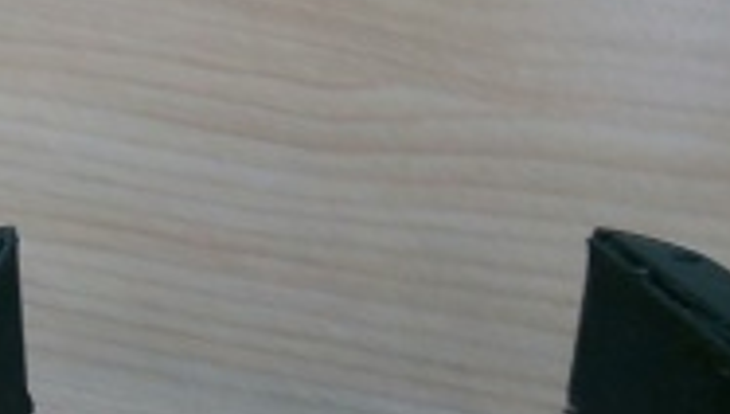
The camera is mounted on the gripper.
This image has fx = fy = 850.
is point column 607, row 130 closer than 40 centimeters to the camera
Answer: yes
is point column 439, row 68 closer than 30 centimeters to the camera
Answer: yes
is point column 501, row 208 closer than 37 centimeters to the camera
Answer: yes
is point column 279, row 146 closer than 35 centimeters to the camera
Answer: yes
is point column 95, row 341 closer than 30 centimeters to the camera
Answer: yes
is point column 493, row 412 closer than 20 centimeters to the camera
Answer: yes
